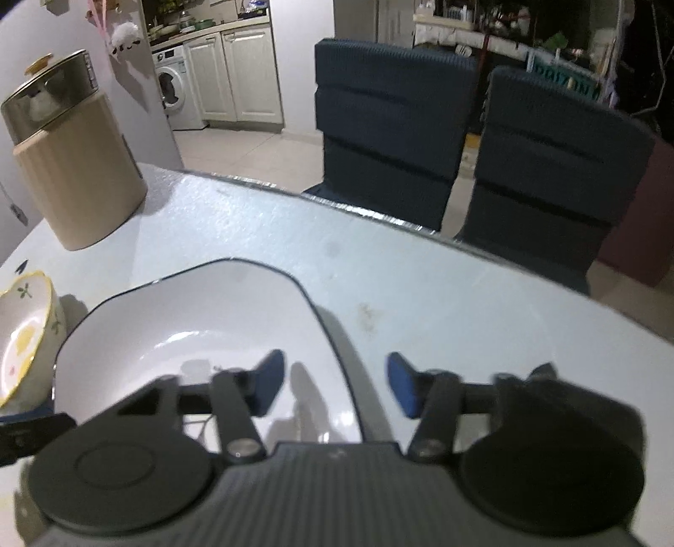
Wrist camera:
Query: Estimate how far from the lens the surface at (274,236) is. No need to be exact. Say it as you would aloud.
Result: Twenty-eight centimetres.
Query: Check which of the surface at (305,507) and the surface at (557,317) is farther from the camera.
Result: The surface at (557,317).
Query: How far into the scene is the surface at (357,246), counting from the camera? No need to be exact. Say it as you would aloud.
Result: Twenty-seven centimetres.
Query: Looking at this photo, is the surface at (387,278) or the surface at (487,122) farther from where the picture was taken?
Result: The surface at (487,122).
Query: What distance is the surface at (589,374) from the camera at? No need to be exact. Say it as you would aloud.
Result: Eighteen centimetres.
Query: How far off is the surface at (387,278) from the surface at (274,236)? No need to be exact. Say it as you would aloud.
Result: Eleven centimetres.
